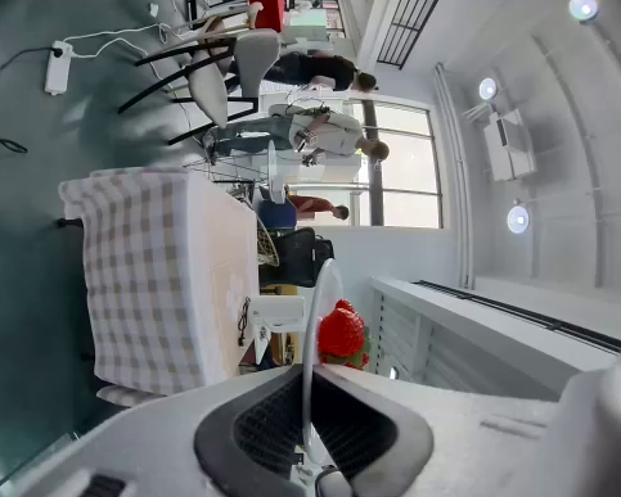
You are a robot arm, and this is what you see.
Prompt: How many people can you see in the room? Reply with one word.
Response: Three

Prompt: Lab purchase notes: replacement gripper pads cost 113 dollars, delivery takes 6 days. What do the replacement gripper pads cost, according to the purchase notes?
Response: The replacement gripper pads cost 113 dollars.

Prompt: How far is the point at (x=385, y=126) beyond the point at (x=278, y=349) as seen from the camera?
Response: 1.4 metres.

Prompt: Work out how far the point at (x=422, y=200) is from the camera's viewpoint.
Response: 4.7 metres.

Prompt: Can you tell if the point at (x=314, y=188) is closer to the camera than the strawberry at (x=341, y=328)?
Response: No.

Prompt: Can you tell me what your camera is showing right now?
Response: It is a sideways view of a bright indoor room with people, chairs and a cloth-covered table, with my gripper and a bumpy red object close to the camera.

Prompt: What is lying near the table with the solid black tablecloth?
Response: The tablecloth isn't solid black; it is a pale cloth with a checked pattern.

